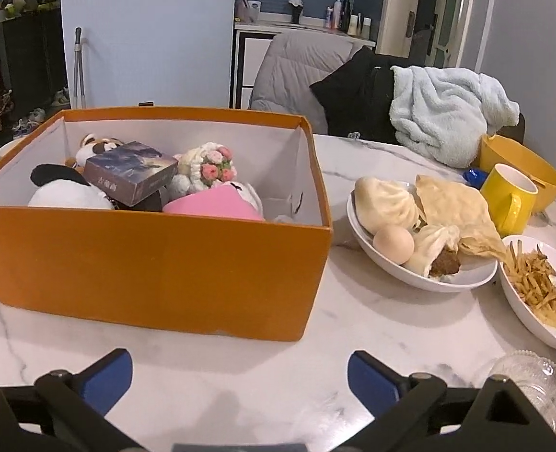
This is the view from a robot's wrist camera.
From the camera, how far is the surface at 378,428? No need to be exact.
roughly 6cm
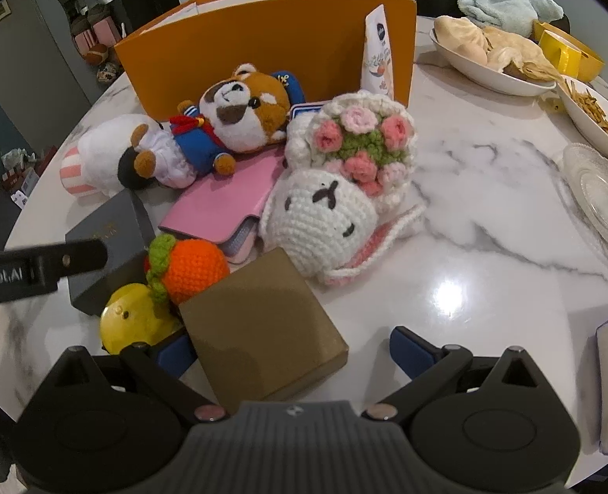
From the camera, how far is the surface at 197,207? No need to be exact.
roughly 19cm
